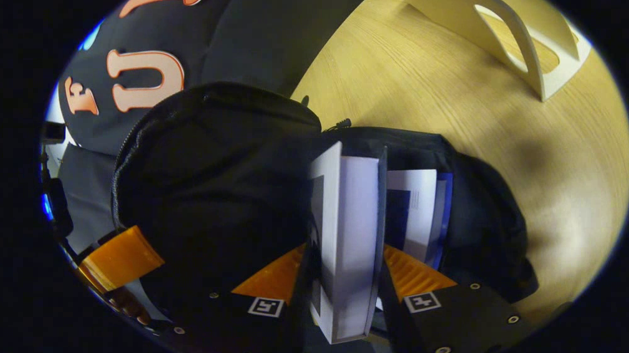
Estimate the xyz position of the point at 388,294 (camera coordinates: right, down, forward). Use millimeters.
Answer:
(33, 64, 75)

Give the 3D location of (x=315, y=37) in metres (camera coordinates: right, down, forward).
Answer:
(-0.010, -0.428, 0.426)

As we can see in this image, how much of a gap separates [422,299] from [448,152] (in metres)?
0.15

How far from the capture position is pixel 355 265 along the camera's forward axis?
10.3 centimetres

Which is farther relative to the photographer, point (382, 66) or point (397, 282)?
point (382, 66)

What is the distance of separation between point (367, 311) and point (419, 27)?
362 mm

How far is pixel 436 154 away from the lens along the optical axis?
0.16 m

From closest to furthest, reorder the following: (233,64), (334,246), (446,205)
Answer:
(334,246) < (446,205) < (233,64)

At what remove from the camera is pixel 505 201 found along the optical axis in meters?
0.10

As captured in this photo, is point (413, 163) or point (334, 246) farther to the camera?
point (413, 163)

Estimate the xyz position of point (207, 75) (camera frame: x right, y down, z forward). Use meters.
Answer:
(-0.329, -0.333, 0.467)

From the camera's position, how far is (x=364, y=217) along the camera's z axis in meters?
0.11

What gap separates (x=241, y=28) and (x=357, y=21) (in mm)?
285

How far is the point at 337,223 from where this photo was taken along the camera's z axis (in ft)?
0.33

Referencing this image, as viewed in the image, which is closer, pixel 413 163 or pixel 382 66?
pixel 413 163

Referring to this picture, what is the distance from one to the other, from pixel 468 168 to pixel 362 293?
0.14m

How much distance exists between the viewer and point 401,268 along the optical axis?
9.5 cm

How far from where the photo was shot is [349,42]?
0.34 m

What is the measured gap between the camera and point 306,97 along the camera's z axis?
510mm

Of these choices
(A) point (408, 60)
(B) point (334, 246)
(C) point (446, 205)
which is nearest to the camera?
(B) point (334, 246)

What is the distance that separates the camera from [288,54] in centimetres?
47.2

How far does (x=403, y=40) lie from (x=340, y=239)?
299 mm
